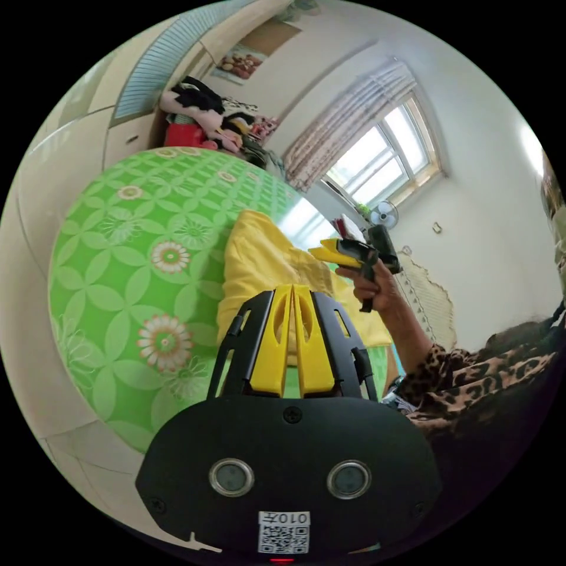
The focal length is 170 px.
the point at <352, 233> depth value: 1.44 m
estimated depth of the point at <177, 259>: 0.25 m
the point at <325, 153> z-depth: 1.56 m
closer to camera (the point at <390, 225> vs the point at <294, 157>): The point at <294, 157>
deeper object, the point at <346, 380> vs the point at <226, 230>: The point at <226, 230>
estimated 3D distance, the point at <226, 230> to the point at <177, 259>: 0.15 m
